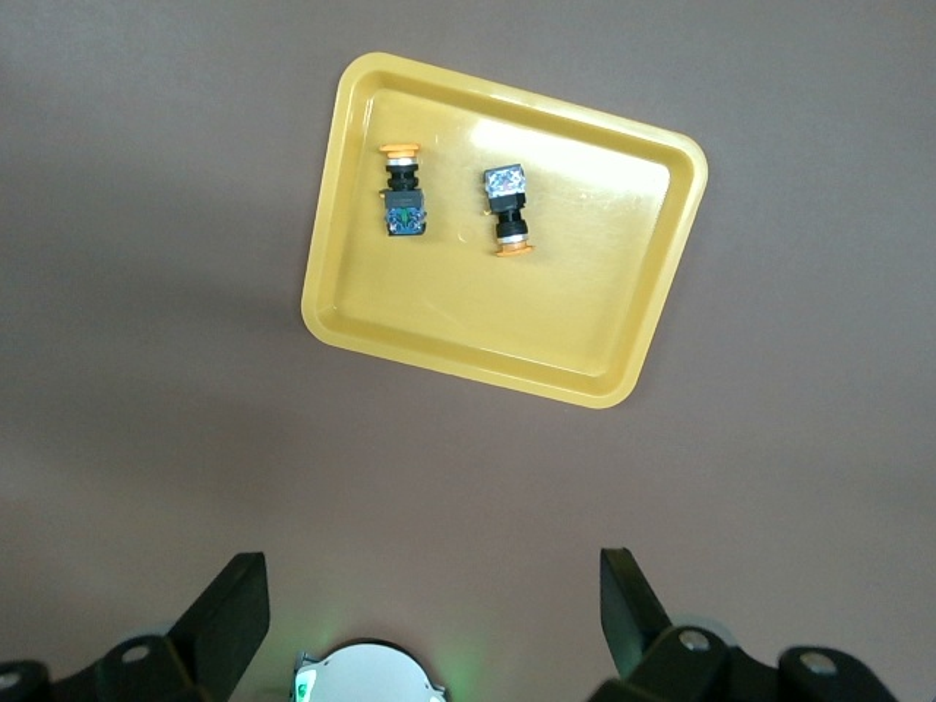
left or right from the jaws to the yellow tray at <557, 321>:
right
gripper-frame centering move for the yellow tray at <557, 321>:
right 101 millimeters, up 45 millimeters
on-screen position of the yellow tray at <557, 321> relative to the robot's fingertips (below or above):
above
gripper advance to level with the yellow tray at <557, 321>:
410 millimeters
